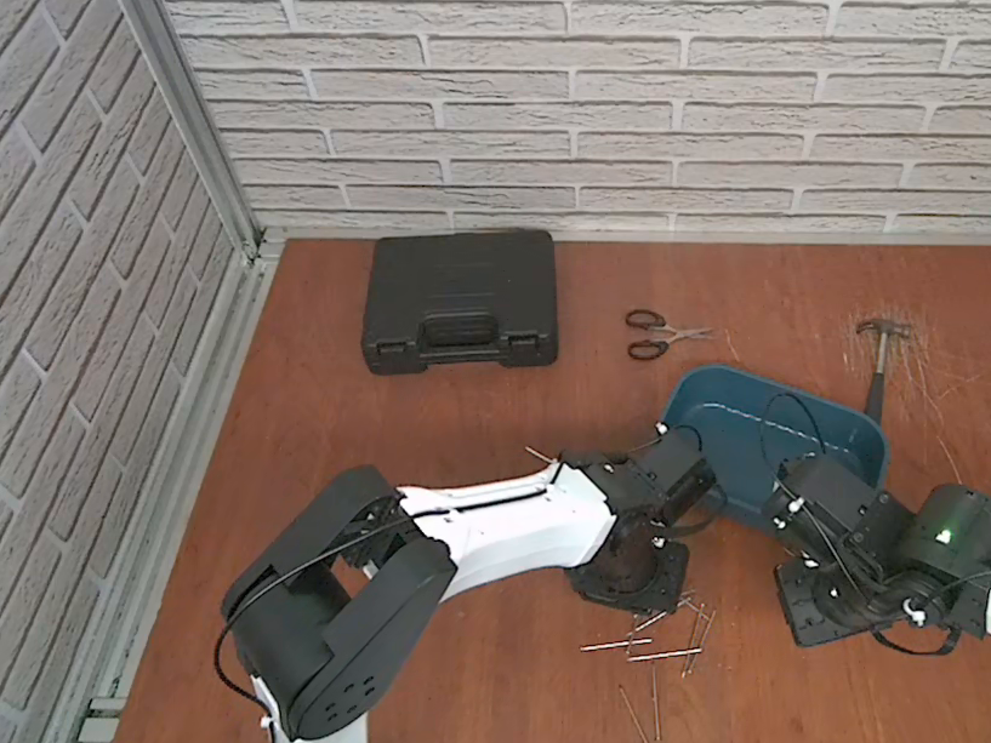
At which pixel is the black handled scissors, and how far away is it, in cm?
(644, 348), 111.1 cm
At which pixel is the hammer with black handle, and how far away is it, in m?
(886, 331), 1.122 m
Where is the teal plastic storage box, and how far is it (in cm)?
(747, 429), 104.1 cm
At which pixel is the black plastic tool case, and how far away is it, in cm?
(436, 297), 110.5 cm
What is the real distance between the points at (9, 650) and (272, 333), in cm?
45.0
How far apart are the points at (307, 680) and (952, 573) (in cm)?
37.1
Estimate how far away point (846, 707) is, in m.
0.842
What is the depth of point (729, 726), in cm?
83.1
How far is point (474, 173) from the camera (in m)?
1.193
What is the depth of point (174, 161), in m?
1.085
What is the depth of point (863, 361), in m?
1.105
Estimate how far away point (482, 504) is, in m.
0.562
